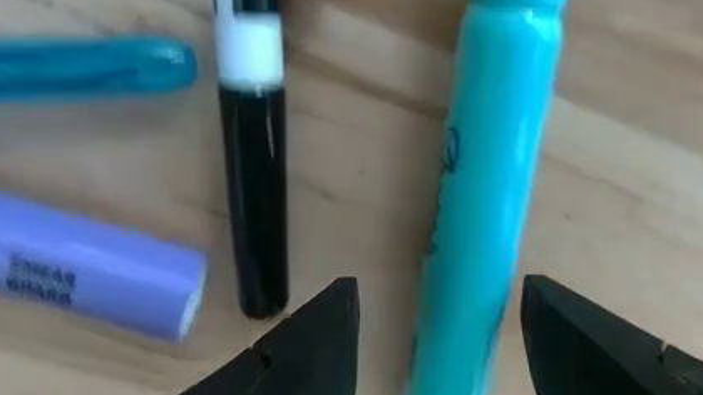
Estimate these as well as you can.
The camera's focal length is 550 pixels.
Is it wrong to say that the black-and-red marker at pixel column 256, row 154 sits left of the teal marker at pixel column 477, row 188 from the camera's point of view?
Answer: no
To get the teal marker at pixel column 477, row 188 out of the picture by the longest sideways route, do I slide it right or left?
Answer: left
